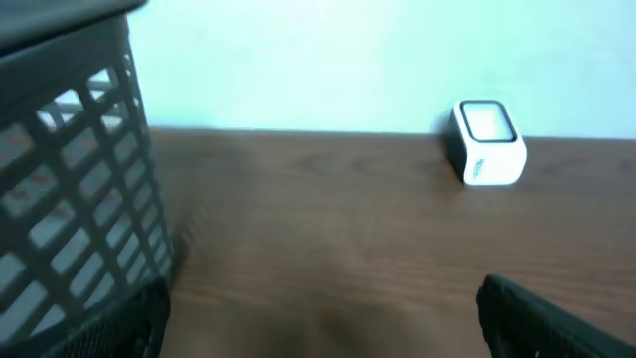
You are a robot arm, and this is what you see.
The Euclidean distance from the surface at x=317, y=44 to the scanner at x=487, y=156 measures 30.8 centimetres.
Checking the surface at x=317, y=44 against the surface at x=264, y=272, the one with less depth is the surface at x=264, y=272.
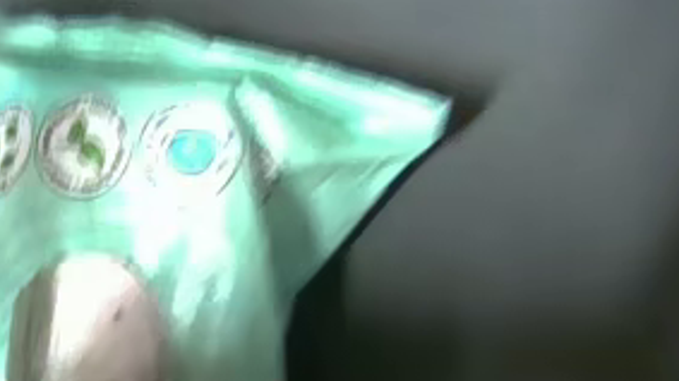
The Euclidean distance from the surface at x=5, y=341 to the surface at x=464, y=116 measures 8.0 centimetres.
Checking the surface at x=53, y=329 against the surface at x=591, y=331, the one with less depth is the surface at x=53, y=329.
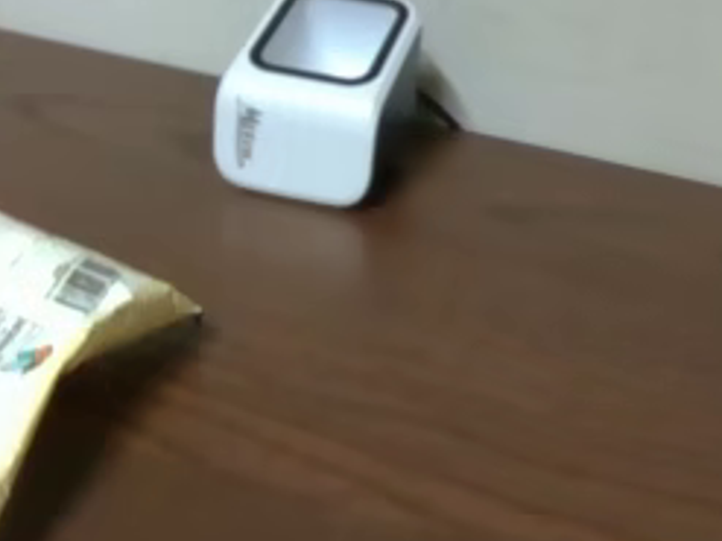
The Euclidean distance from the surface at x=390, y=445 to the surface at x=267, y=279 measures 13.1 centimetres.
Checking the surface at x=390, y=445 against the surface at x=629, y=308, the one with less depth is the surface at x=390, y=445.
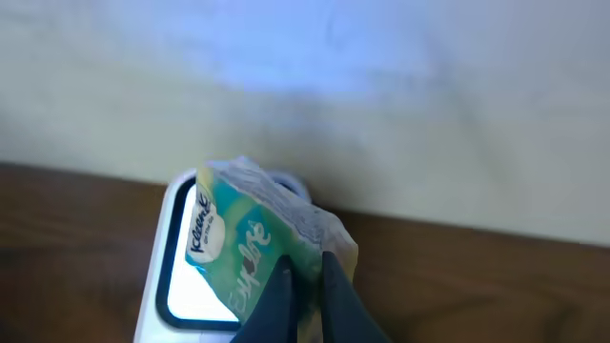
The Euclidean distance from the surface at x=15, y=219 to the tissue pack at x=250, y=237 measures 25.8 centimetres.
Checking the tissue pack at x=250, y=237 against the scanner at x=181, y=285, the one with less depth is the tissue pack.
